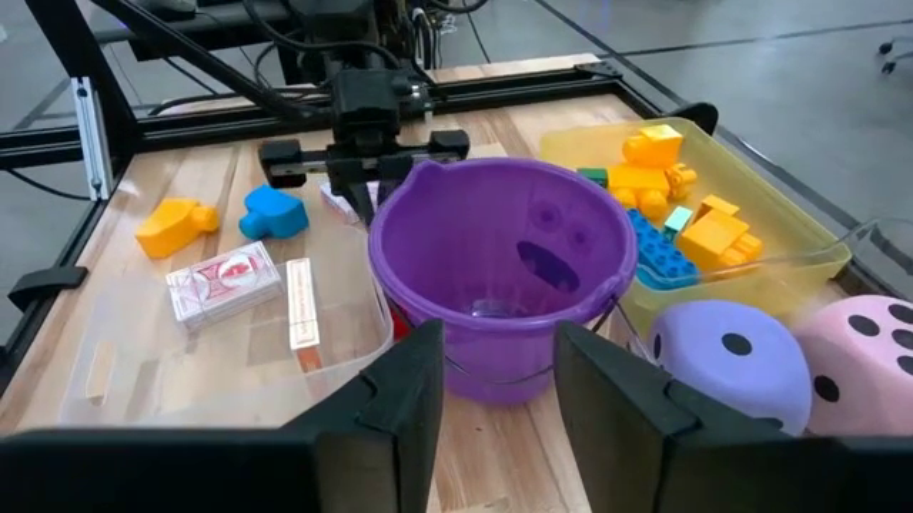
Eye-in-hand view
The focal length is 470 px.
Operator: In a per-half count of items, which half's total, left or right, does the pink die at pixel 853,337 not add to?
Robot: left
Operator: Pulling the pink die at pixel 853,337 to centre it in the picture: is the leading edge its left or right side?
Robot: left
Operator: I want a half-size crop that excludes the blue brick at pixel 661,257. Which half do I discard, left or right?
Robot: right
